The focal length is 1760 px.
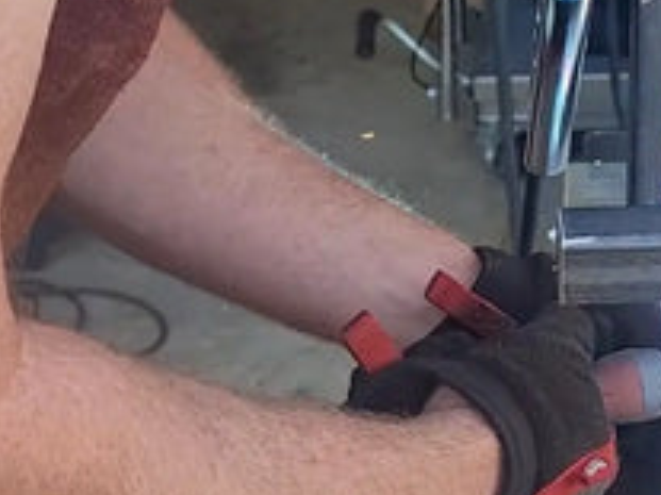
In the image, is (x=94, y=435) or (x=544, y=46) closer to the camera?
(x=94, y=435)

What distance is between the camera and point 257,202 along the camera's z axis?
1186 millimetres

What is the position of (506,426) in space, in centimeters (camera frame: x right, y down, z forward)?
(9, 10, 93)

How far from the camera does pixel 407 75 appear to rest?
3658 millimetres

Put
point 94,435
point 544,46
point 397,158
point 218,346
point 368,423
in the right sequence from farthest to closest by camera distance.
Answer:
point 397,158 → point 218,346 → point 544,46 → point 368,423 → point 94,435

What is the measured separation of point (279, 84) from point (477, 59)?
3.75 feet

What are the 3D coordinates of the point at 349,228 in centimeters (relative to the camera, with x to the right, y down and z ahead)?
(1, -1, 119)

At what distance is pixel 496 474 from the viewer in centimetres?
93

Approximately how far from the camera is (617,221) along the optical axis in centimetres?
79

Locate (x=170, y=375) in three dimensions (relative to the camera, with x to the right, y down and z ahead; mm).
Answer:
(-77, 62, 855)

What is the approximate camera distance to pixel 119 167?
117cm

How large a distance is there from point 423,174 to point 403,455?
2.38 m

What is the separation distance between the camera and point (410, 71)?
11.9 feet

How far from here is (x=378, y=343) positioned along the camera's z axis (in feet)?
3.45

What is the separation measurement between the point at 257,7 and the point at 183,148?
2.89 metres

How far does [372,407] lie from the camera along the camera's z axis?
100 centimetres

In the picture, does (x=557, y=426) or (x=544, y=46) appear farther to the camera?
(x=544, y=46)

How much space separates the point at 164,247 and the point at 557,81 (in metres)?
0.29

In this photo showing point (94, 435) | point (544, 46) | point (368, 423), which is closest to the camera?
point (94, 435)

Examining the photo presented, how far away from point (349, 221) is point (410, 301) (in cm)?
7

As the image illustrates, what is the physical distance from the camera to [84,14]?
828 millimetres

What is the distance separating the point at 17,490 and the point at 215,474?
13 cm
